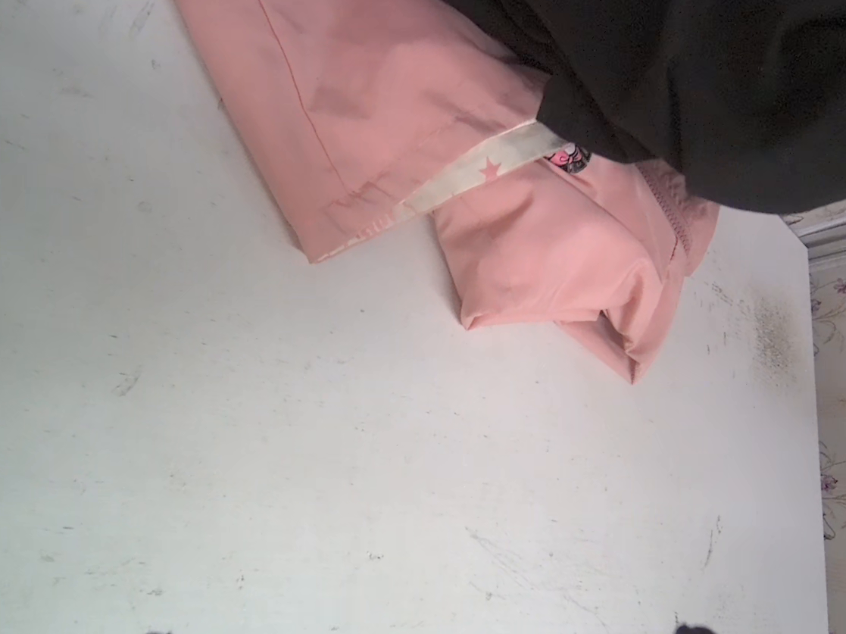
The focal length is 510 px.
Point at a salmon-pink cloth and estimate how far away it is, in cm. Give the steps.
Position in the image: (369, 89)
Opposite edges: (304, 251), (490, 38)
Apparent span = √((490 - 304)² + (251 - 38)²) = 283 px
Physical span ≈ 10.9 cm
Distance = focal length × physical span / apparent span = 510 × 10.9 / 283 = 19.6 cm
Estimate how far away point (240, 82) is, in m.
0.202
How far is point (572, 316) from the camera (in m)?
0.305
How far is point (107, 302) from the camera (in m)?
0.179
